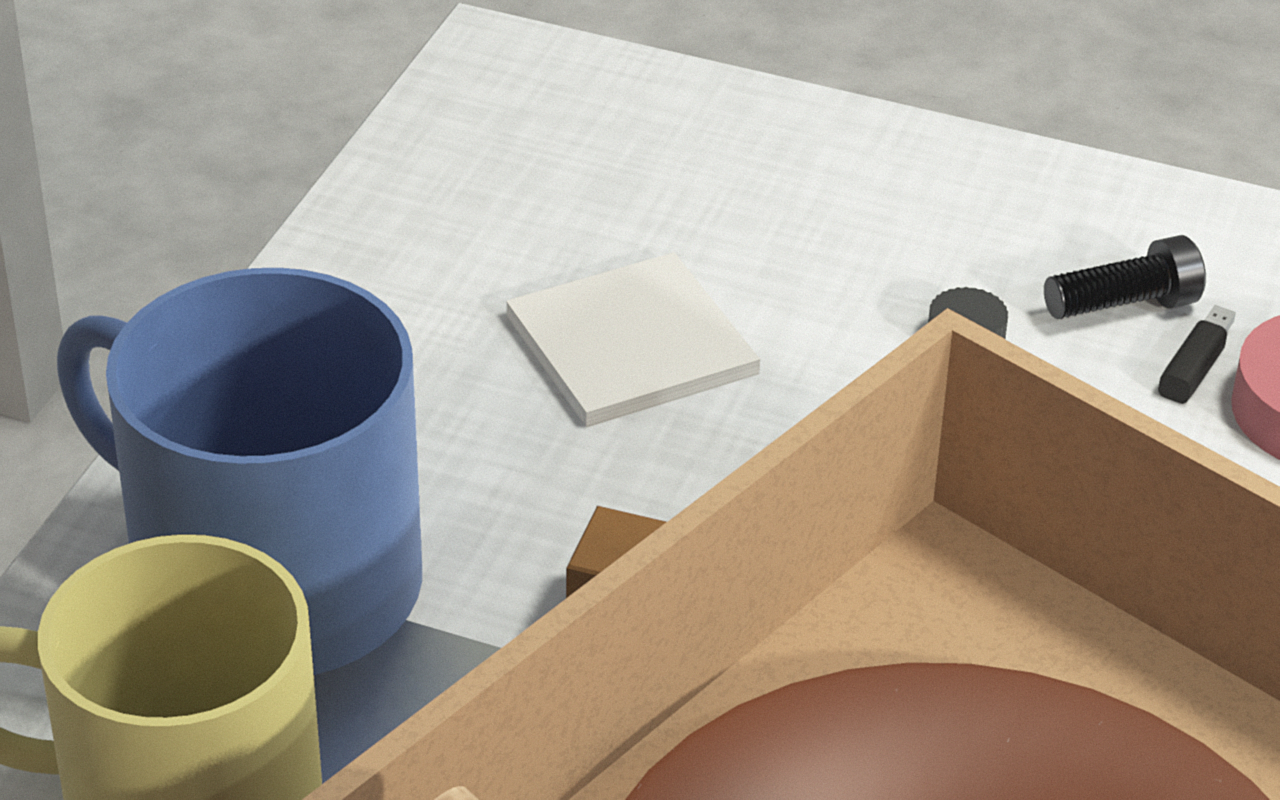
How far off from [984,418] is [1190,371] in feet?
0.364

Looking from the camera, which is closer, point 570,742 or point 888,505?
point 570,742

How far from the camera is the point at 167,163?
2.357m

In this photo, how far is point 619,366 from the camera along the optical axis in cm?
99.0

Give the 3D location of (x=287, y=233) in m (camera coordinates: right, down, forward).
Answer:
(-0.128, -0.060, 1.055)

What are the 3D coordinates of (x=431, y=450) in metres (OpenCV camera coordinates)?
(-0.069, 0.017, 0.966)

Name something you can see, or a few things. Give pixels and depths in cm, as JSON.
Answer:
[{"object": "tile", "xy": [632, 339], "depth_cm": 100.1}, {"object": "bolt", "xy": [1132, 280], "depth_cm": 101.4}]

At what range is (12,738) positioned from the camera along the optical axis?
0.830 m

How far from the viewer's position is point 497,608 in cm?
91.0

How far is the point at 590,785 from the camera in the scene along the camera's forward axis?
0.851m

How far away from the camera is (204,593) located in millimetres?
831

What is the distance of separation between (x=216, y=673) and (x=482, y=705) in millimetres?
107

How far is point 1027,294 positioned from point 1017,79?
146.4 centimetres

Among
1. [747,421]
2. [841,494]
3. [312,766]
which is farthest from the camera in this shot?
[747,421]

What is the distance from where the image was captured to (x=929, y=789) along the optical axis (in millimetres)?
845

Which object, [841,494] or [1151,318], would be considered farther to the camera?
[1151,318]

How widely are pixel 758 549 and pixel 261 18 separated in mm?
1734

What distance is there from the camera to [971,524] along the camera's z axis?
0.939 metres
